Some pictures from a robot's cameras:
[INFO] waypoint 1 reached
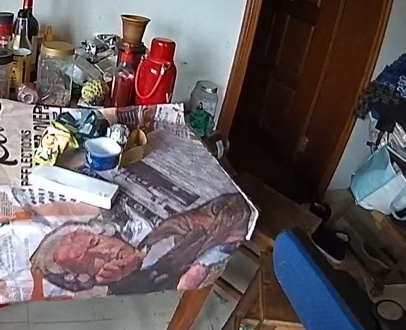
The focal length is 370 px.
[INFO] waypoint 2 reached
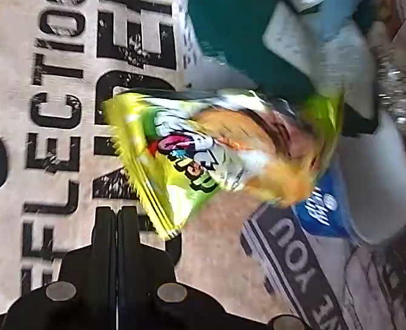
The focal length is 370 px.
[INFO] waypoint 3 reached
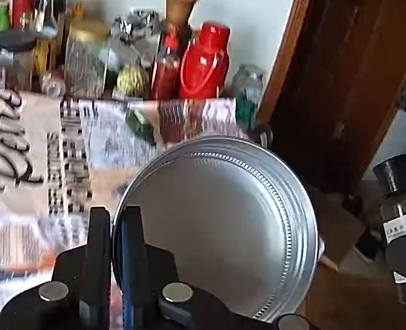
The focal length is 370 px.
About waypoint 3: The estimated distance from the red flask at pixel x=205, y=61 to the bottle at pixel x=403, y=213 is 69.3 cm.
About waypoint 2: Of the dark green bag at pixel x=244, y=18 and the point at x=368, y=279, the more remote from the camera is the point at x=368, y=279.
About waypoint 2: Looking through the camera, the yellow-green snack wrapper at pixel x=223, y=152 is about 13.0 cm away.
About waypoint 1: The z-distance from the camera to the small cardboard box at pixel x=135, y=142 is 82.1 cm.
